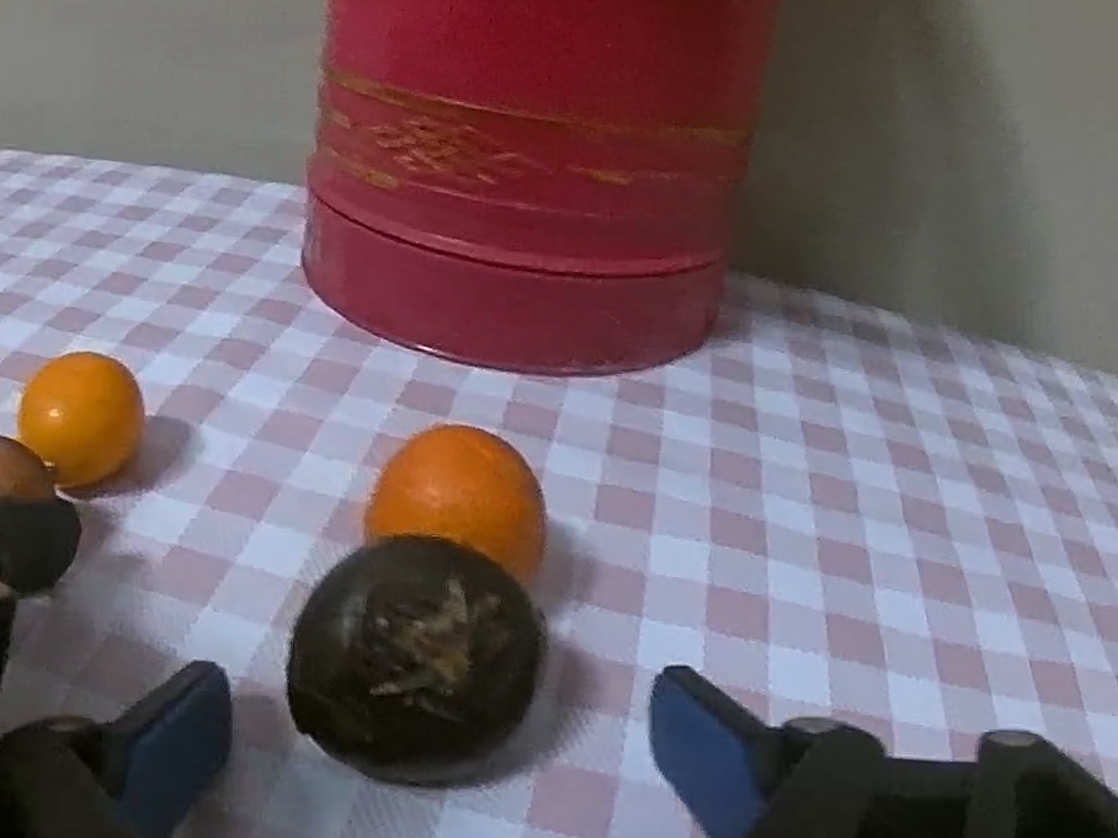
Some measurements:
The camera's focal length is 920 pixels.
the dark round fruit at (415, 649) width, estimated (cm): 4.1
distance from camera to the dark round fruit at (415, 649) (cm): 14.0
